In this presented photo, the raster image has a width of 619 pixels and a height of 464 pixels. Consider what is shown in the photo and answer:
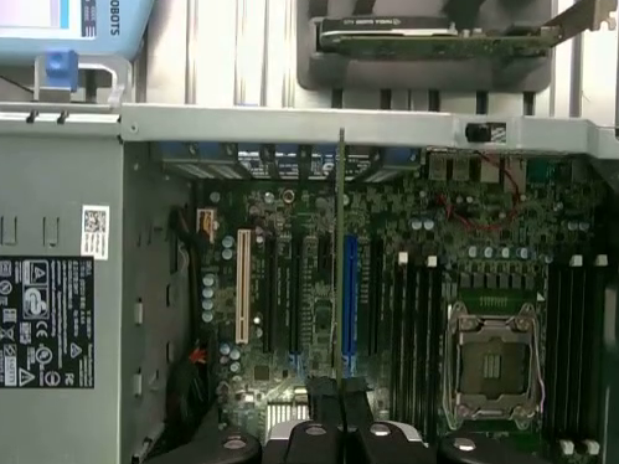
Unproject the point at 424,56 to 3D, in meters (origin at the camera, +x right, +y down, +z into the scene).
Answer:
(0.085, -0.129, 0.360)

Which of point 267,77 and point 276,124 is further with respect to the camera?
point 267,77

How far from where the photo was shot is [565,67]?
0.404 metres

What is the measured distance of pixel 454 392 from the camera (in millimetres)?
382

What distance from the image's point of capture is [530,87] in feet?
1.309

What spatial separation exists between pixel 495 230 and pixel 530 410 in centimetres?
14.6

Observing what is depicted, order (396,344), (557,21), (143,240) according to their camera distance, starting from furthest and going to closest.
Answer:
1. (396,344)
2. (557,21)
3. (143,240)

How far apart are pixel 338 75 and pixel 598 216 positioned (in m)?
0.238

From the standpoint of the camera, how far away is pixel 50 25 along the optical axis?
1.204ft

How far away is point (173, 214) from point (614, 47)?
0.384m

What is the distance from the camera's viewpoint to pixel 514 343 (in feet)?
1.251

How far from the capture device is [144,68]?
395 millimetres

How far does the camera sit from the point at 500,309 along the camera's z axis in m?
0.384

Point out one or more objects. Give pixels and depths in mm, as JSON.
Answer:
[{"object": "processor socket", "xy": [491, 359], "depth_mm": 383}]

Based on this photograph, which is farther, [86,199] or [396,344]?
[396,344]

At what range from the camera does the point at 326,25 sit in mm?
324

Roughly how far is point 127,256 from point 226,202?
0.476ft

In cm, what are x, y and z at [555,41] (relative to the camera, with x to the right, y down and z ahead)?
(16.4, -12.7, 32.2)
